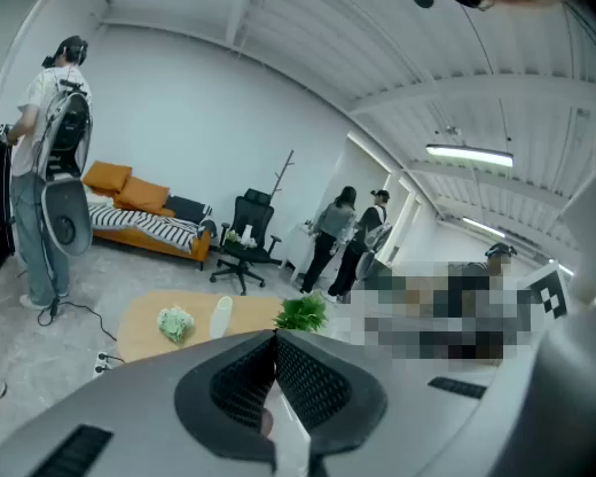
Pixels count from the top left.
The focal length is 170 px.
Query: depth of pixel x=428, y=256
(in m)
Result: 4.96 metres
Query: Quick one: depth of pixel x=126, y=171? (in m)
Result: 1.39 metres
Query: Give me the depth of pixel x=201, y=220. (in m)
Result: 2.00 metres
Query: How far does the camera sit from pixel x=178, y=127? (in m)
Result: 1.60 metres
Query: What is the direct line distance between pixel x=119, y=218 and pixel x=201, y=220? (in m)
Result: 0.96 metres
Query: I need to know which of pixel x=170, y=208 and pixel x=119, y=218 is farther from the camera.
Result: Pixel x=170, y=208
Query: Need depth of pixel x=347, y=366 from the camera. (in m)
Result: 0.07 metres
